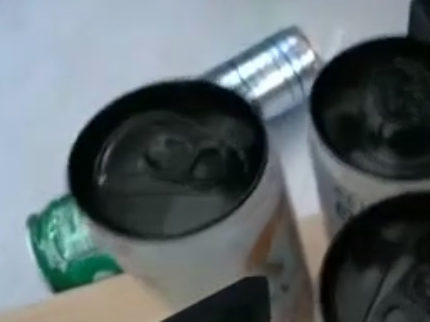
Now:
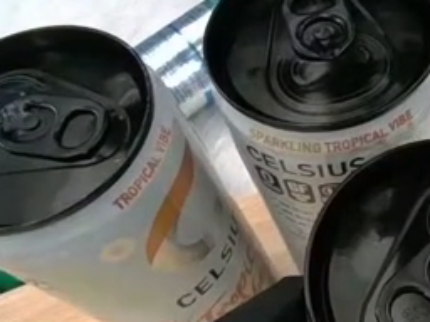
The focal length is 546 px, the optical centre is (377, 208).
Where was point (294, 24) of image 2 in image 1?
[380, 93]
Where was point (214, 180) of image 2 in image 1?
[291, 210]
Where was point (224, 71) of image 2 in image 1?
[323, 125]
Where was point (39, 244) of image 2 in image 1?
[174, 251]
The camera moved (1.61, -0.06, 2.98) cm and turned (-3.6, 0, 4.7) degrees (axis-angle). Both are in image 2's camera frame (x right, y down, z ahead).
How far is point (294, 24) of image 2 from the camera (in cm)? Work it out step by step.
In image 1: (380, 93)
Lens distortion: small
With the camera's turn undone = (380, 93) rotated by (3.6, 0, -4.7) degrees = (369, 57)
Shift in x = 369 - 294 = 75 px
Pixels from centre = 369 - 377 = -8 px
Depth = (focal length * move right - pixels from centre * move ahead) / shift = (546 * 1.61 - (-8) * 2.98) / 75 = (879.06 - (-23.84)) / 75 = 902.9 / 75 = 12.0 cm
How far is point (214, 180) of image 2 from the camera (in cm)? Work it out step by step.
In image 1: (291, 210)
Lens distortion: small
With the camera's turn undone = (291, 210) rotated by (3.6, 0, -4.7) degrees = (290, 183)
Shift in x = 290 - 214 = 76 px
Pixels from centre = 290 - 377 = -87 px
Depth = (focal length * move right - pixels from centre * move ahead) / shift = (546 * 1.61 - (-87) * 2.98) / 76 = (879.06 - (-259.26)) / 76 = 1138.32 / 76 = 15.0 cm
